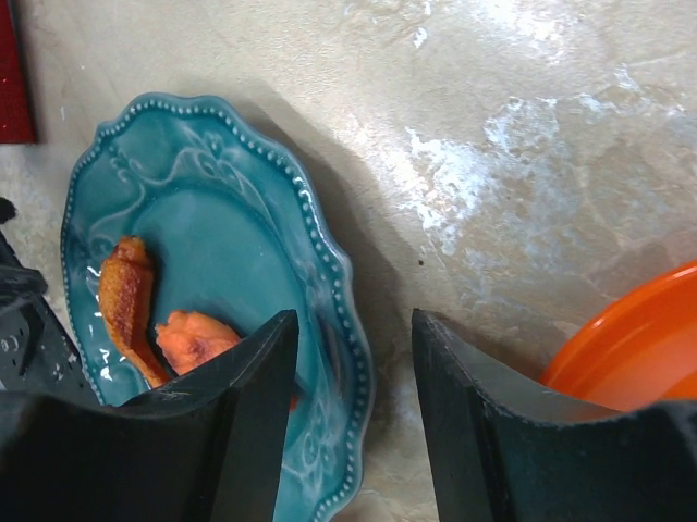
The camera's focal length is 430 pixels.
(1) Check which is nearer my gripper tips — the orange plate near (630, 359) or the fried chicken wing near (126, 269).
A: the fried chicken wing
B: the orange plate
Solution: B
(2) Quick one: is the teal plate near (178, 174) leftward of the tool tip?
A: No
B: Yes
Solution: B
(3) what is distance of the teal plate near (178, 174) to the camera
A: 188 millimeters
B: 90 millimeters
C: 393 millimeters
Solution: A
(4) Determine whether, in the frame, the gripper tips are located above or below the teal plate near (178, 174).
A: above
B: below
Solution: B
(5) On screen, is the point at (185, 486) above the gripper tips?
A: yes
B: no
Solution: B
